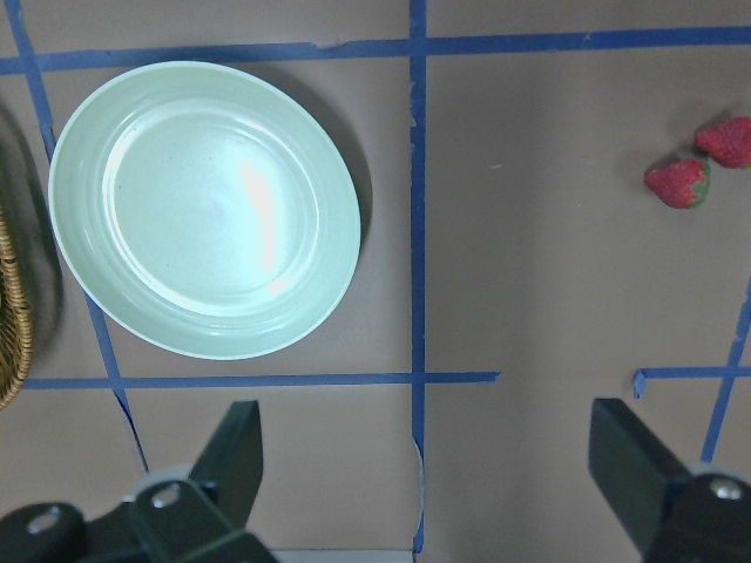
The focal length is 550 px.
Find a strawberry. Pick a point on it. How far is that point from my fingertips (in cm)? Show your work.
Where the fingertips would meet: at (424, 412), depth ≈ 15.9 cm
Strawberry: at (678, 184), depth ≈ 33.2 cm
Forward = object depth − fingertip depth = 33.2 − 15.9 = 17.3 cm
Right of the fingertips ≈ 16.7 cm
Down from the fingertips ≈ -9.6 cm
Total distance = √(forward² + right² + down²) = √(17.3² + 16.7² + (-9.6)²) = 25.9 cm
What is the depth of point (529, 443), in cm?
44.9
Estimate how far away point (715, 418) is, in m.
0.436
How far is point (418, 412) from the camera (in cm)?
43.7
